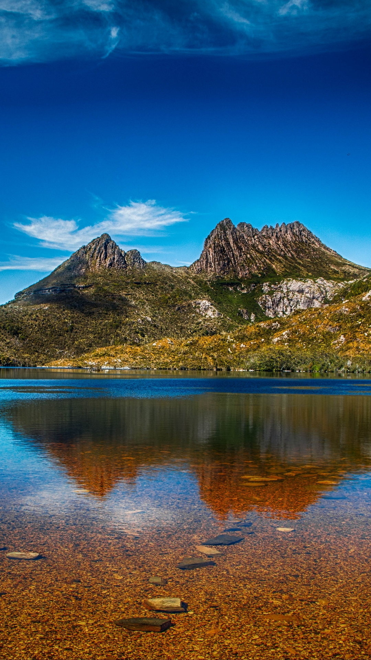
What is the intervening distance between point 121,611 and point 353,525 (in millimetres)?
7373

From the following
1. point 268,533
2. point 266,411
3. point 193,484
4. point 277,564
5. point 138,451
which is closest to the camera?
point 277,564

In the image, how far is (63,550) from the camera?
10531 millimetres

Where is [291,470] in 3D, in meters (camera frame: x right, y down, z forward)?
(4.50, 5.93, 19.59)

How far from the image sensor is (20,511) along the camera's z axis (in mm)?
13469

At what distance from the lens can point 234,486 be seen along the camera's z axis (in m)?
16.6

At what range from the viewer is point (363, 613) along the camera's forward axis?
26.2 feet

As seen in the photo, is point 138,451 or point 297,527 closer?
point 297,527

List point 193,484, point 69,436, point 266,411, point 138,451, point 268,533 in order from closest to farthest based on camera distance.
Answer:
point 268,533 → point 193,484 → point 138,451 → point 69,436 → point 266,411

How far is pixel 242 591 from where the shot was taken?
8.70 meters

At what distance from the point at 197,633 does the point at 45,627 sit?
244 cm

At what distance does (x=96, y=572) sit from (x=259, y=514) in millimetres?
5652

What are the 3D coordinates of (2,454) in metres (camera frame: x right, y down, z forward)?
(-8.88, 6.08, 22.55)

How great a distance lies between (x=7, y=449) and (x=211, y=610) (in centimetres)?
1868

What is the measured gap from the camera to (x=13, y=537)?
445 inches

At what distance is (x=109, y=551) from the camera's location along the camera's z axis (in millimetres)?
10492

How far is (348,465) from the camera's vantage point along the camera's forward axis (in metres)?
21.0

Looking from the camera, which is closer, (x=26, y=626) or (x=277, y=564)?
(x=26, y=626)

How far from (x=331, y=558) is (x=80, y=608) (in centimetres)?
558

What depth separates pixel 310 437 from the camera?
29266mm

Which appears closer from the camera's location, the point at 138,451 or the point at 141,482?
the point at 141,482

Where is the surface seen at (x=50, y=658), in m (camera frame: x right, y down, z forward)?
(-1.94, 4.72, 6.65)

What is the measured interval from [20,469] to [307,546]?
505 inches
